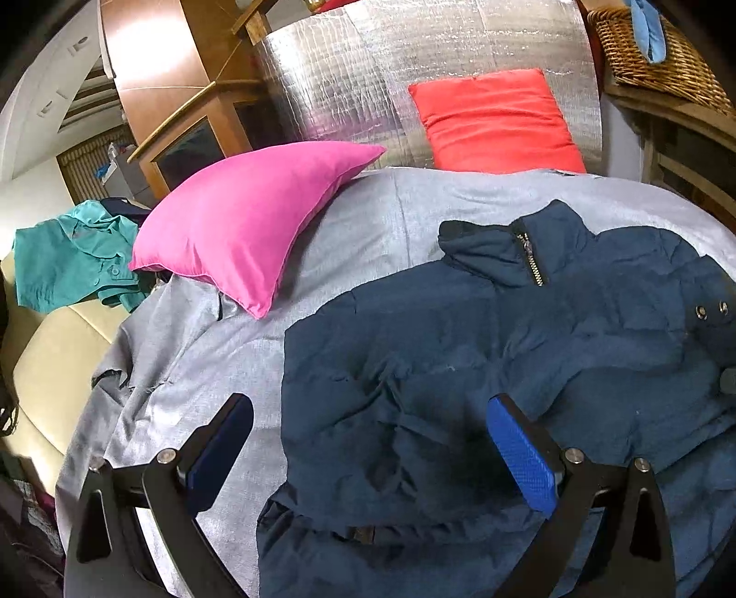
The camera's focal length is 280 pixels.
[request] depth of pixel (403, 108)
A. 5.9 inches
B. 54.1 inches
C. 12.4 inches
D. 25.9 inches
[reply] D
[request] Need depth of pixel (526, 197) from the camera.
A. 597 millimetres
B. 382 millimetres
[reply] B
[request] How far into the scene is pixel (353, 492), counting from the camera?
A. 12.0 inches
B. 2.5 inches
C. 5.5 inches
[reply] C
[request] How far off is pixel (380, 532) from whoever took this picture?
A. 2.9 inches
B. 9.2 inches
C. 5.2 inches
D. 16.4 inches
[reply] C
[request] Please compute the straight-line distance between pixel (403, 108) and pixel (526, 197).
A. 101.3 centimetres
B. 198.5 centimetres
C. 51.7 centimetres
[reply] C
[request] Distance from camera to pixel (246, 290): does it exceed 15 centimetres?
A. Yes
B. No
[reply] A
